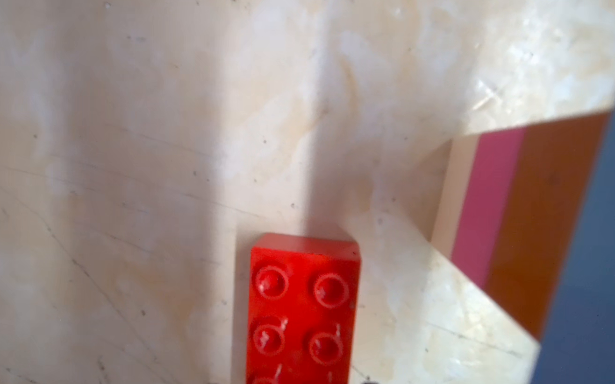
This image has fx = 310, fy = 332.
1. Measured from the camera, is pixel (86, 342) farther than pixel (427, 24)? (Y/N)
Y.
2. What's the camera depth reading for pixel (84, 77)? Answer in cm. Roughly is fine. Just the number.
11
3. What distance separates pixel (382, 158) from the camera? Answer in cm. Roughly is fine. Just the number.
10
4. How far do you reckon pixel (242, 146) is from pixel (86, 342)? Answer in cm. Roughly is fine. Just the number.
10
